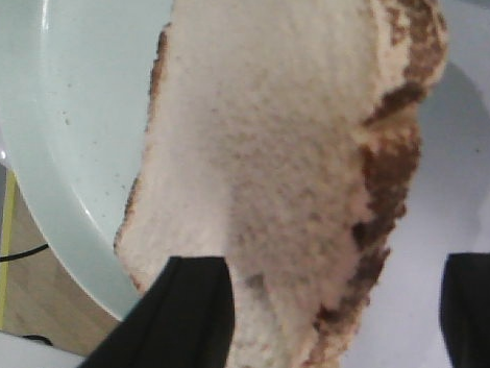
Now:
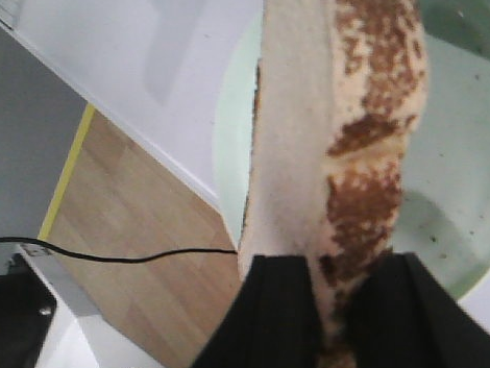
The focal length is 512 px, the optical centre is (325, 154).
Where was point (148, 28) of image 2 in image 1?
out of view
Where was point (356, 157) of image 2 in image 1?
moved
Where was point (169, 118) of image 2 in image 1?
out of view
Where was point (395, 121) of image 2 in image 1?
moved
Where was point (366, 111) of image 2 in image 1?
moved
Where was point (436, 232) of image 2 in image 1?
hidden
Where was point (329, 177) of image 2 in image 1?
moved
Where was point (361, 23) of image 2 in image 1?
moved
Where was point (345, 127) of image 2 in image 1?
moved
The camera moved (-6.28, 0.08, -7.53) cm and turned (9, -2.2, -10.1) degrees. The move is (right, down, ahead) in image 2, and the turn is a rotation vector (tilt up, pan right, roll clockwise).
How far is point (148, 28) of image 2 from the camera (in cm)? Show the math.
Same point in image 1: out of view, so can't triangulate
Estimated depth ~ 38.9 cm
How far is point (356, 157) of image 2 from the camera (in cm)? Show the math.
Same point in image 1: it moved, so can't triangulate
Estimated depth ~ 10.1 cm
